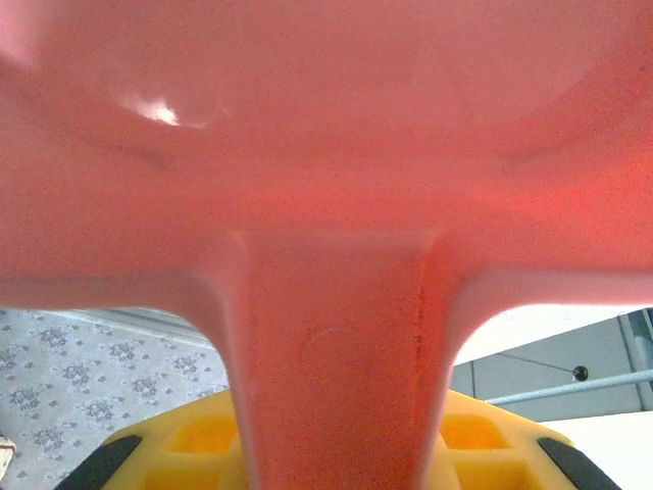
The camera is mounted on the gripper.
What's the depth to the spot at pixel [532, 147]? Roughly is fine. Spell it out.
three inches
I need to know: is the spot at pixel [411, 235] over 4 inches from the camera? Answer yes or no.
no
Based on this photo, what's the distance between the spot at pixel [3, 335] and the spot at pixel [411, 235]? Roughly is fine. Spell it out.
thirty-eight inches
